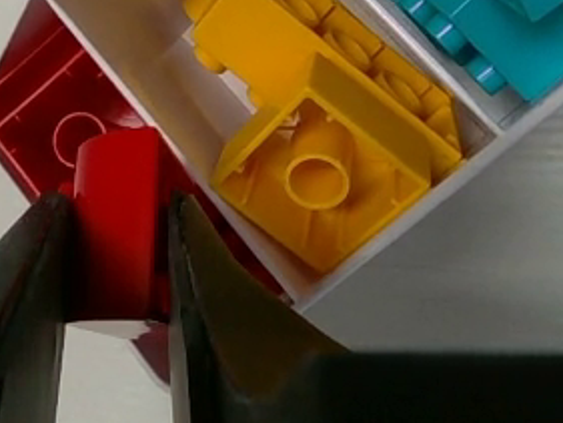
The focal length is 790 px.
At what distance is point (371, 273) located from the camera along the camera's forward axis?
251mm

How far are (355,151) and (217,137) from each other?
0.175 ft

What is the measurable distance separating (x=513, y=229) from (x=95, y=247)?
5.58 inches

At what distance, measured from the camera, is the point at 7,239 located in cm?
11.5

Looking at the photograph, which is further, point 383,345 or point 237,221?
point 383,345

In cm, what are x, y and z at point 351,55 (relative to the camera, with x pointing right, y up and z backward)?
(1.6, 3.7, -19.0)

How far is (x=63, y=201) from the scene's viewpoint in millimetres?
137

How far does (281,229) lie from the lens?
0.169 metres

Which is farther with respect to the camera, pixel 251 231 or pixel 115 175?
pixel 251 231

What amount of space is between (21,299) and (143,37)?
13.1 cm

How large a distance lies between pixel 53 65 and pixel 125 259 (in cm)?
6.9

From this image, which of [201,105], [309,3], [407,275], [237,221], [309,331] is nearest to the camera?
[309,331]

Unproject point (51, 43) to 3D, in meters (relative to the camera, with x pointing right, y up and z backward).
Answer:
(-0.056, 0.041, -0.184)

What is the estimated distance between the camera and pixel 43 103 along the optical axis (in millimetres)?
179

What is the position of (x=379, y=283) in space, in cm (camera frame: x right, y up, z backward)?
(2.9, -2.1, -25.0)

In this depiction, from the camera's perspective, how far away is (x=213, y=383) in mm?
66

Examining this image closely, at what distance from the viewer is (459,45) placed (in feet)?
0.586

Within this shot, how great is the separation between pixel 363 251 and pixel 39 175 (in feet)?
0.263

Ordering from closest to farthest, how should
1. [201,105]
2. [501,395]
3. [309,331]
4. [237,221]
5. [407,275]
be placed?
[501,395] → [309,331] → [237,221] → [201,105] → [407,275]

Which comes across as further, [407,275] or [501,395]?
[407,275]

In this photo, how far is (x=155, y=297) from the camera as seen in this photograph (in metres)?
0.137

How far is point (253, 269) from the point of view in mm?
176

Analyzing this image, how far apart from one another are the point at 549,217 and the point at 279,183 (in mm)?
104
